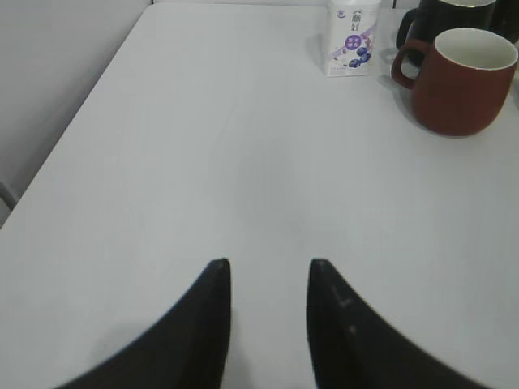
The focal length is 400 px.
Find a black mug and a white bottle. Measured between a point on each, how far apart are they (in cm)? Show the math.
Black mug: pixel (435, 16), depth ≈ 47.6 cm
White bottle: pixel (352, 18), depth ≈ 45.6 cm
Difference across the image ≈ 10.2 cm
Depth difference = 47.6 - 45.6 = 2.0 cm
Straight-line distance = sqrt(difference across the image^2 + depth difference^2) = sqrt(10.2^2 + 2.0^2) = 10.4 cm
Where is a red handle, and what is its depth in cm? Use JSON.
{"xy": [422, 46], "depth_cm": 43.4}
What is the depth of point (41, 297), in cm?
31.1
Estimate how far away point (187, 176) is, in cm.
39.6
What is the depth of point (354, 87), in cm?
49.6
